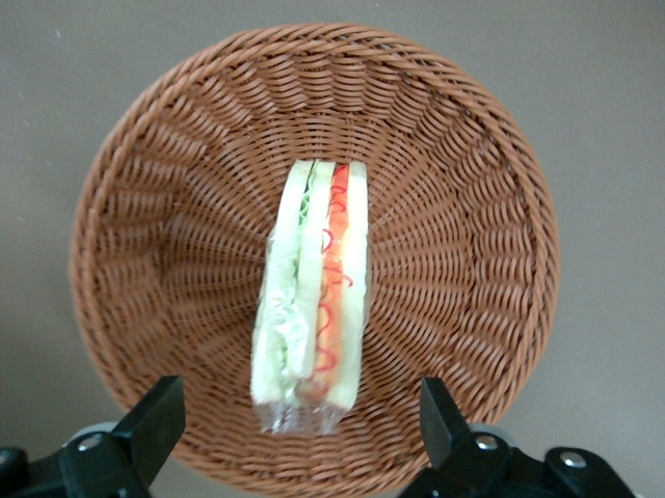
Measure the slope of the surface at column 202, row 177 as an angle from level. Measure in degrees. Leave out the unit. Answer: 2
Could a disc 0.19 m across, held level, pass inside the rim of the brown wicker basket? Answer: yes
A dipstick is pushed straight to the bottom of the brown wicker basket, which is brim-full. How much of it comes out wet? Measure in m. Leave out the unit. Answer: 0.05
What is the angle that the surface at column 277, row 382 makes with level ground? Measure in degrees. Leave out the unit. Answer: 31
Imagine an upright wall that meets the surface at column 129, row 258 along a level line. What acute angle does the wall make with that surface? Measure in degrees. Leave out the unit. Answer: 30
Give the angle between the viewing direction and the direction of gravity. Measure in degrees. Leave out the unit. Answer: 8
